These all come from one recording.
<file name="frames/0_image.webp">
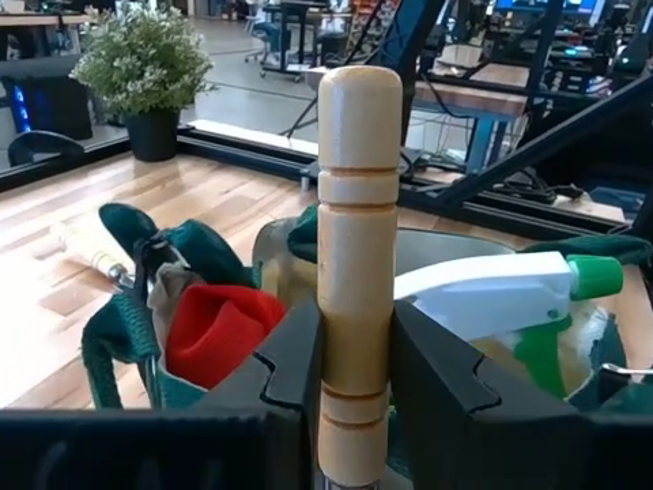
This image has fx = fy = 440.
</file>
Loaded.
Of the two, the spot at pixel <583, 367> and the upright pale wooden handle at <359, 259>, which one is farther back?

The spot at pixel <583, 367>

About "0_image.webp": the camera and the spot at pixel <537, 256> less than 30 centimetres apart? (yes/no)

Yes

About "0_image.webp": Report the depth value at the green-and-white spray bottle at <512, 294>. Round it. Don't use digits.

Sixteen centimetres

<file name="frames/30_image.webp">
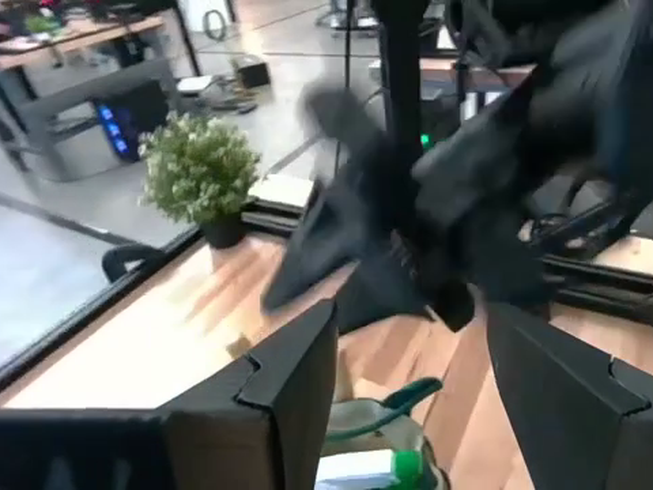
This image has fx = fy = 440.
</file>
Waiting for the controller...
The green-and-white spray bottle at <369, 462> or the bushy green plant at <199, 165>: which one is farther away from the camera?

The bushy green plant

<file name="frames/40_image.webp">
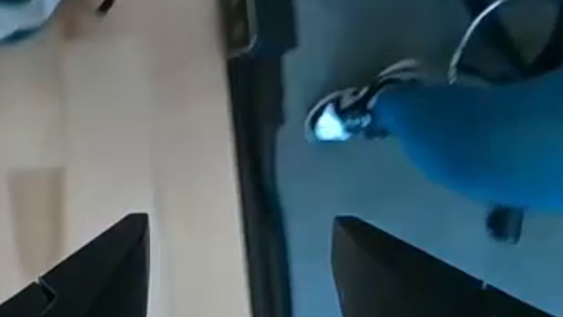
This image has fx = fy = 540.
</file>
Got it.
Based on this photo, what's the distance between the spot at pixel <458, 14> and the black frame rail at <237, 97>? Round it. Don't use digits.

One hundred twenty-one centimetres

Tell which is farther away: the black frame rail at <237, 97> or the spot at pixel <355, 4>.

The spot at pixel <355, 4>

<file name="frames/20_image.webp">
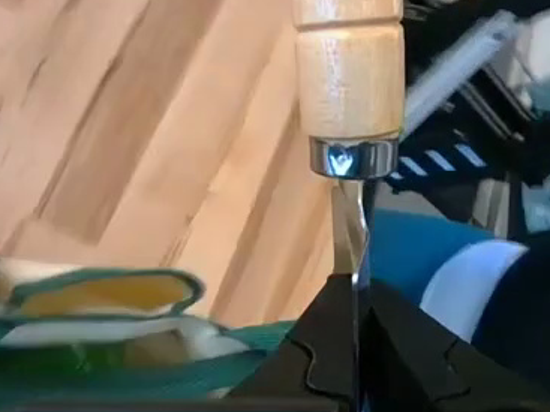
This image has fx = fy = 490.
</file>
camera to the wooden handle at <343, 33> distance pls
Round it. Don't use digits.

Eight centimetres

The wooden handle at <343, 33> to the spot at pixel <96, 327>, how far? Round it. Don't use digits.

Fifteen centimetres

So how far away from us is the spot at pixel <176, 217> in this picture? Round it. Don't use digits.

Thirty-three centimetres

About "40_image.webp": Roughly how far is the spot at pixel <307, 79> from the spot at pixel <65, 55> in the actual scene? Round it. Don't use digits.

One hundred two centimetres

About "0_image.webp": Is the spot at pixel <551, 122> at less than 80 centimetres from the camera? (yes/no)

No

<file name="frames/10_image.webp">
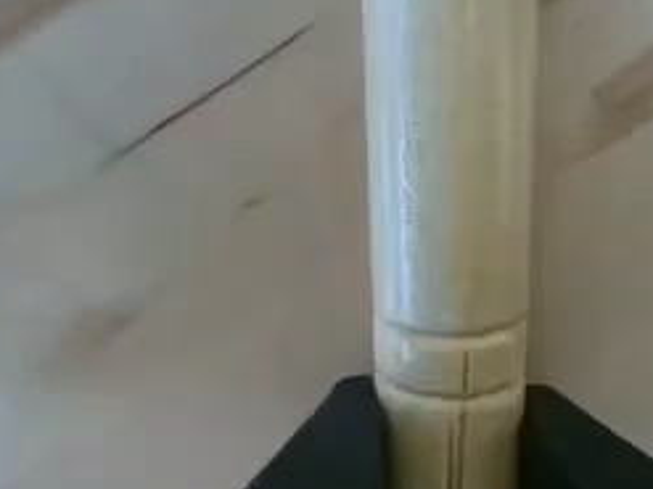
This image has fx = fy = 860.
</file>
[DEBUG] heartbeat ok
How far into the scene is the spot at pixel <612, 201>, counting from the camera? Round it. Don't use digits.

Seven centimetres

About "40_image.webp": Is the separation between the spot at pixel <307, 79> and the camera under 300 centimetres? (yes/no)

Yes

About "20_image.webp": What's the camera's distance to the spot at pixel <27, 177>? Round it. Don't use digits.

Twenty-eight centimetres

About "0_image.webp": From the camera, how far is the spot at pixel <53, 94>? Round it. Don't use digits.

Two hundred ninety-eight centimetres

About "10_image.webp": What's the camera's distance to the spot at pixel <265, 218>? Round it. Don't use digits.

Eight centimetres

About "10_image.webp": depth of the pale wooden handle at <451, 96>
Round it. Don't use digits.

Seven centimetres

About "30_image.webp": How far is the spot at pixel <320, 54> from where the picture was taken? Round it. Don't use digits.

Four hundred sixty-seven centimetres

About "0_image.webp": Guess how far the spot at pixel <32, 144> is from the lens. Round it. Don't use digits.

Sixty-one centimetres

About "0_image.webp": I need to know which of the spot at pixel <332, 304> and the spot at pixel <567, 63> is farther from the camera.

The spot at pixel <567, 63>

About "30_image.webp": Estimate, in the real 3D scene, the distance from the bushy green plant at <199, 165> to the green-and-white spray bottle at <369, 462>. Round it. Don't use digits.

Fifty-one centimetres

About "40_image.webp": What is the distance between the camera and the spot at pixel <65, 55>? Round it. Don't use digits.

Twenty-nine centimetres

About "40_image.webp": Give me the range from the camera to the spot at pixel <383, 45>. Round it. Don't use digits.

One hundred thirty-five centimetres

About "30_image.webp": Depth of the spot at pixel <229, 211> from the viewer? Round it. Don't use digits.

Sixty-eight centimetres

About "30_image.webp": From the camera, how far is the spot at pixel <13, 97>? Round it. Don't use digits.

Three hundred three centimetres

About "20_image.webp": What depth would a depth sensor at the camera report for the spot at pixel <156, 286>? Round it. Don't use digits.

Twenty-one centimetres

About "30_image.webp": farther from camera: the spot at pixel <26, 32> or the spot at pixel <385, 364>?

The spot at pixel <26, 32>

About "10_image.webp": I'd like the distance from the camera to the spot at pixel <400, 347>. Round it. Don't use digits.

Eight centimetres

